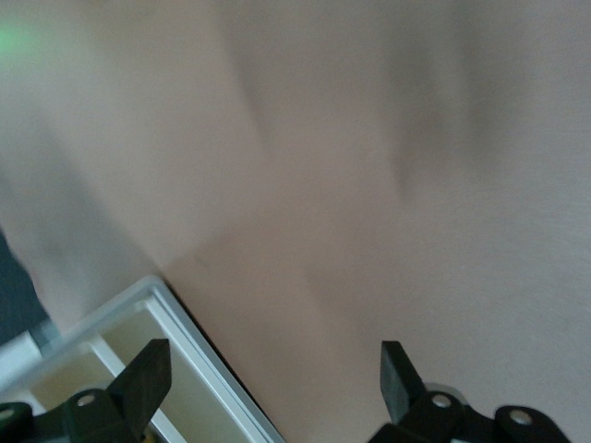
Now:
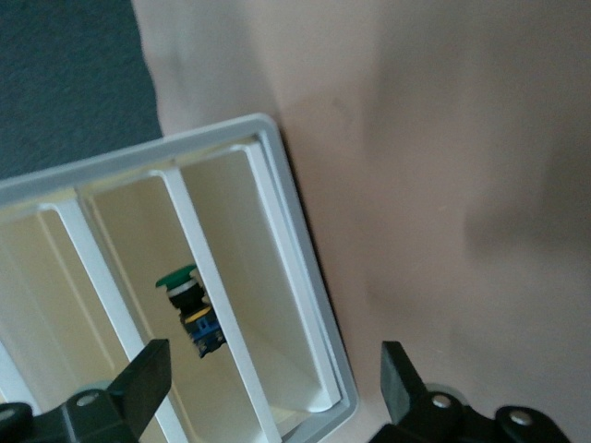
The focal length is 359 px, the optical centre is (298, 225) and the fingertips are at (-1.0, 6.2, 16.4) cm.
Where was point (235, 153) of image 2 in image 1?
[140, 311]
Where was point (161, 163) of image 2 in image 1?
[87, 338]
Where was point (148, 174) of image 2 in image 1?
[79, 350]
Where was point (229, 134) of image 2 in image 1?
[131, 298]
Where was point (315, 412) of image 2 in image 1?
out of view
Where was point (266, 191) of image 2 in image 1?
[173, 332]
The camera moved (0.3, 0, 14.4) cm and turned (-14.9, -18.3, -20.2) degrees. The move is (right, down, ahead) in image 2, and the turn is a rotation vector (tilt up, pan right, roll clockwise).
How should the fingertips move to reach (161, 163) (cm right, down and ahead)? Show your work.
Match in image 1: (87, 338)
Lens distortion: small
Corrected for the turn = (87, 338) rotated by (14.9, 18.3, 20.2) degrees = (216, 185)
Parallax in x = 216 - 161 = 55 px
Pixels from centre = 216 - 298 = -82 px
Depth = (focal length * move right - pixels from centre * move ahead) / parallax = (359 * 0.3 - (-82) * 14.4) / 55 = (107.7 - (-1180.8)) / 55 = 1288.5 / 55 = 23.4 cm
Right of the camera = (x - centre x) * depth / focal length = (161 - 298) * 23.4 / 359 = -8.9 cm
Down from the camera = (y - centre y) * depth / focal length = (163 - 225) * 23.4 / 359 = -4.0 cm
Offset = (right, down, depth) - fingertips = (-8.9, -4.0, 23.4) - (-1.0, 6.2, 16.4) = (-7.9, -10.2, 7.0) cm
Is that point where the fingertips would close? no
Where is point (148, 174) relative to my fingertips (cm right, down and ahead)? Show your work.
Match in image 1: (79, 350)
Lens distortion: small
Corrected for the turn = (79, 350) rotated by (14.9, 18.3, 20.2) degrees = (208, 193)
Parallax in x = 208 - 148 = 60 px
Pixels from centre = 208 - 298 = -90 px
Depth = (focal length * move right - pixels from centre * move ahead) / parallax = (359 * 0.3 - (-90) * 14.4) / 60 = (107.7 - (-1296)) / 60 = 1403.7 / 60 = 23.4 cm
Right of the camera = (x - centre x) * depth / focal length = (148 - 298) * 23.4 / 359 = -9.8 cm
Down from the camera = (y - centre y) * depth / focal length = (174 - 225) * 23.4 / 359 = -3.3 cm
Offset = (right, down, depth) - fingertips = (-9.8, -3.3, 23.4) - (-1.0, 6.2, 16.4) = (-8.8, -9.5, 7.0) cm
Is that point where the fingertips would close? no
